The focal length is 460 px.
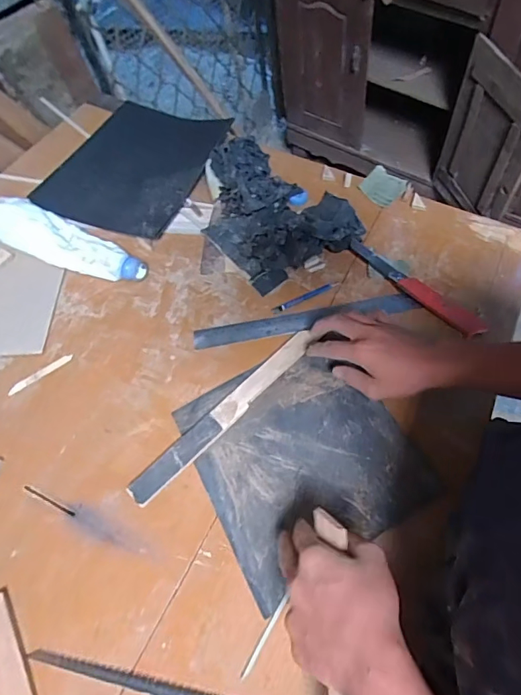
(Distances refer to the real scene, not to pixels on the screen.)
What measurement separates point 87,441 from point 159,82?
1.168 m

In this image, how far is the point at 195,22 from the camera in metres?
1.361

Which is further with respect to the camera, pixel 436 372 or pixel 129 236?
pixel 129 236

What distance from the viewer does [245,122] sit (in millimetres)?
1790

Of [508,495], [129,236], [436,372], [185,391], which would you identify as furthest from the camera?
[129,236]

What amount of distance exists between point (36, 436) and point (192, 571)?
0.242 metres

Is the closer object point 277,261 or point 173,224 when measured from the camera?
point 277,261

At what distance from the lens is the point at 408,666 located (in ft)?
1.068

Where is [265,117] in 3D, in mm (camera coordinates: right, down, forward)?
(25, -954, 1809)

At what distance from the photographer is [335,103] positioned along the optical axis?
141.0 centimetres

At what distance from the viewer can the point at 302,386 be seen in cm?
59.4

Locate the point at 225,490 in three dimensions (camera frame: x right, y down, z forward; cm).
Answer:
(-3.3, 15.5, 55.6)

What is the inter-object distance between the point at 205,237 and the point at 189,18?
103.9 cm

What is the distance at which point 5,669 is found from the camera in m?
0.512

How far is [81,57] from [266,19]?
958mm

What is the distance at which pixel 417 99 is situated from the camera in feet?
4.128

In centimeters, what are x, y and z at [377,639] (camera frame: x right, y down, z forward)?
(8.6, 20.1, 34.0)

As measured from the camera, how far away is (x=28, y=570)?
1.797ft

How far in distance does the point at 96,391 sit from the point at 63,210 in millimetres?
301

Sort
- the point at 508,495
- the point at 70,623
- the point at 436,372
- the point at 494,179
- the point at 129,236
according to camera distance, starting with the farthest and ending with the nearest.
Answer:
the point at 494,179 > the point at 129,236 > the point at 70,623 > the point at 436,372 > the point at 508,495

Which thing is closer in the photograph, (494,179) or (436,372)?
(436,372)

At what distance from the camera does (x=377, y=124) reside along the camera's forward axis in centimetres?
143.5

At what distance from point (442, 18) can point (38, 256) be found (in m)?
1.063
